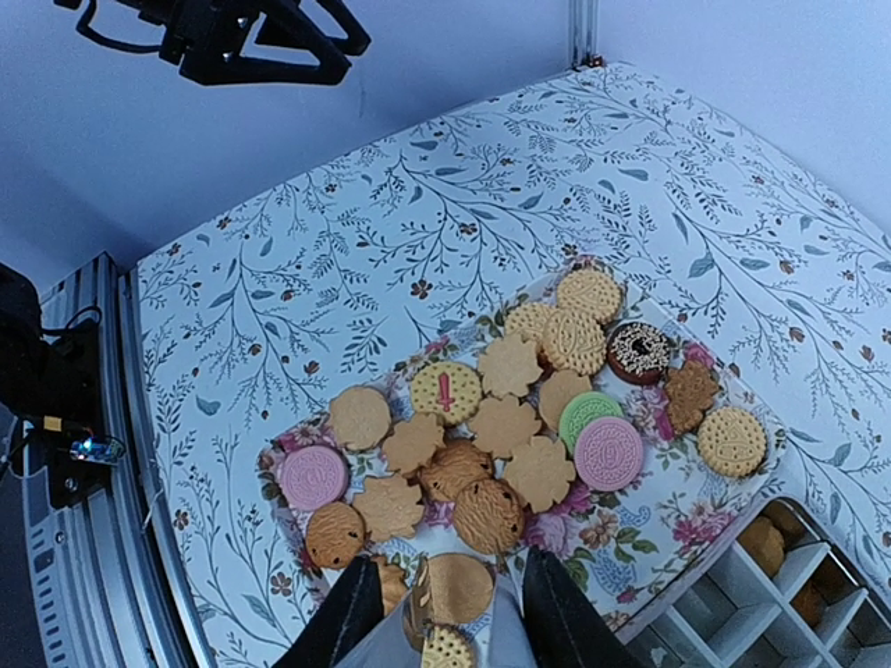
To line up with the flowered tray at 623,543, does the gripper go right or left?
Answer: right
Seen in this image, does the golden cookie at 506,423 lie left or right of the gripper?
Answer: right
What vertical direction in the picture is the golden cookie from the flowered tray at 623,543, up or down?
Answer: up
